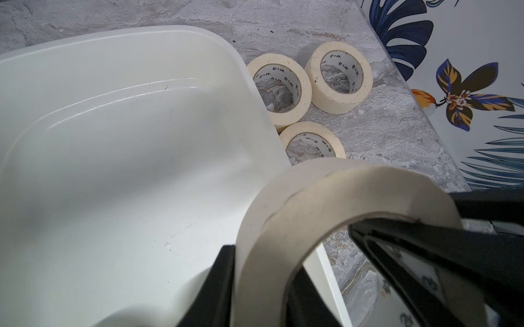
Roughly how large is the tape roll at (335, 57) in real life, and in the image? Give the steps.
True span ≈ 12.1 cm
Edges: (332, 41), (347, 111)
Span in pixels = √((347 − 332)² + (111 − 41)²) = 72 px
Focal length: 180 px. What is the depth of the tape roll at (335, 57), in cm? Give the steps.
Distance = focal length × true span / span in pixels = 180 × 12.1 / 72 = 30.2 cm
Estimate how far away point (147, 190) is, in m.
0.253
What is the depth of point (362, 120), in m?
0.335
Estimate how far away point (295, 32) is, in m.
0.359
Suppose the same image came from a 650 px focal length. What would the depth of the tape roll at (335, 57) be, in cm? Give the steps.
Distance = focal length × true span / span in pixels = 650 × 12.1 / 72 = 109.2 cm
